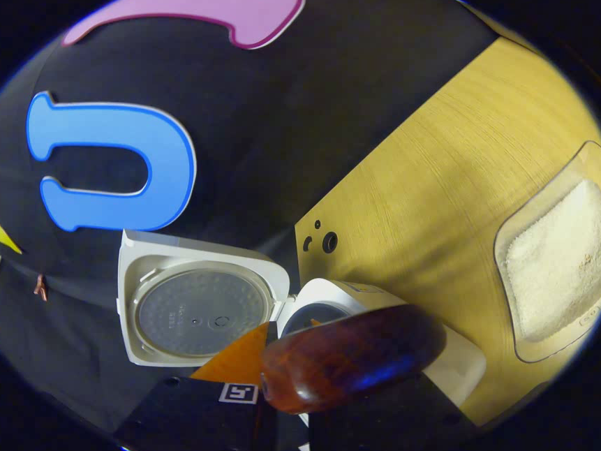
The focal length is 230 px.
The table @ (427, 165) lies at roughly 0.35 metres from the camera.
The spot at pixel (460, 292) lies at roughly 0.26 metres from the camera.
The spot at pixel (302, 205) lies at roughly 0.55 metres from the camera.
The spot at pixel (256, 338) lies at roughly 0.11 metres from the camera.
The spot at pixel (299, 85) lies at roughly 0.24 metres from the camera.
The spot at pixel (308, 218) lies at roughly 0.66 metres from the camera.
